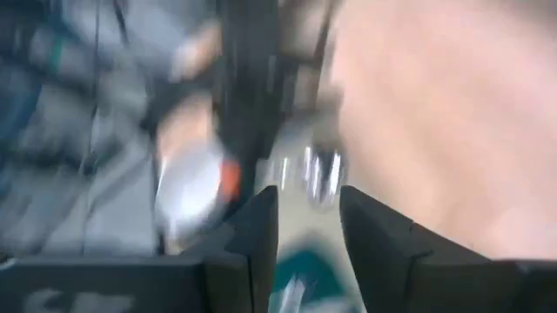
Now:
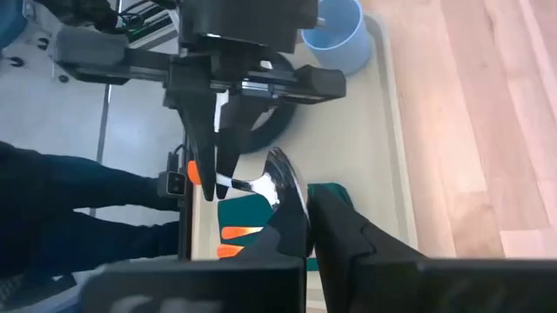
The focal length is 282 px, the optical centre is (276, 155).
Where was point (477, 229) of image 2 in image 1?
[453, 223]
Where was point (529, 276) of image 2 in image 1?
on the gripper
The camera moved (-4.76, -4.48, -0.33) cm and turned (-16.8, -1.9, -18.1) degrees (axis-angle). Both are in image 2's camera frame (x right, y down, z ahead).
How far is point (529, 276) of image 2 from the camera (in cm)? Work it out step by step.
Match in image 1: it moves with the camera, so can't triangulate
Estimated depth ≈ 3.3 cm
